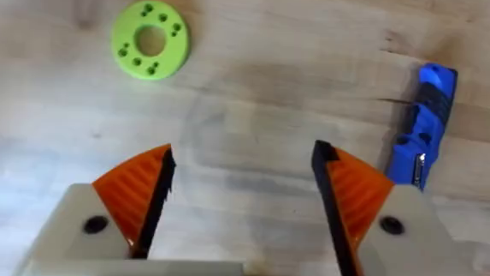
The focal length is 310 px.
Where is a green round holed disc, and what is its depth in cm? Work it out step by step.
Location: (148, 13)
Opposite edges: (112, 39), (188, 39)
Size in the image = 188 - 112 = 76 px
Physical size ≈ 8.8 cm
Depth = focal length × physical size / size in the image = 310 × 8.8 / 76 = 35.9 cm
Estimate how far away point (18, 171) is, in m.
0.398
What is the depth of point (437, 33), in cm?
40.5
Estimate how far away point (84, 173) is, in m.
0.404
